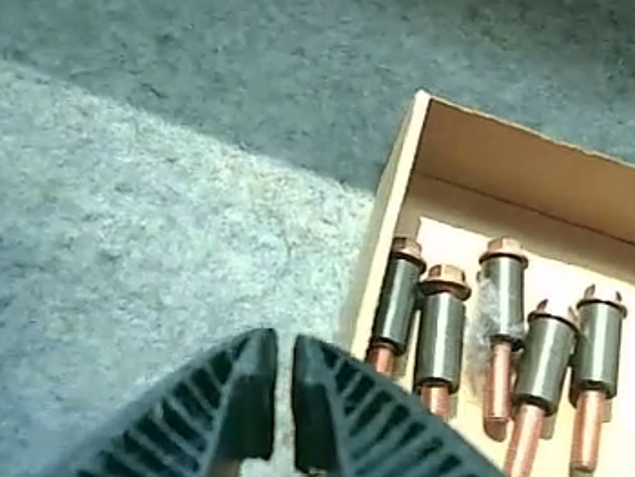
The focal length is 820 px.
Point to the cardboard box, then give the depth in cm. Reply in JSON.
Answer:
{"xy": [556, 171], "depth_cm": 33.9}

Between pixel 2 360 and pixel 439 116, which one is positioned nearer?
pixel 2 360

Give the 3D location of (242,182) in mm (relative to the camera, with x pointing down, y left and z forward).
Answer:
(-24, 32, 343)

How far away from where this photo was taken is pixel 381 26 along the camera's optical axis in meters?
0.404

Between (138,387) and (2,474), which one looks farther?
(138,387)

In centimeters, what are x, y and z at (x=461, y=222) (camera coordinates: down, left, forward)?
(-0.7, -6.3, 35.3)

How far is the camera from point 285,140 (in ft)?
1.173

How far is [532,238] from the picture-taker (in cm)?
35.7

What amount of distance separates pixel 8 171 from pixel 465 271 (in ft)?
0.616

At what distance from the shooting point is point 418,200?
35.5cm

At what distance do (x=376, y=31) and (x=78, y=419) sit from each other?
0.755ft

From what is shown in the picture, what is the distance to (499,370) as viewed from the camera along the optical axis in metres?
0.311

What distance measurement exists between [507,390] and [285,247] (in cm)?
10.2

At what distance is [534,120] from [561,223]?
0.194ft

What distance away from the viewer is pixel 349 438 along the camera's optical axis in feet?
0.326

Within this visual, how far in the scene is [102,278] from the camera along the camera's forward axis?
0.310 meters

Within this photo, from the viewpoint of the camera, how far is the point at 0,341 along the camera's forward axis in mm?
291
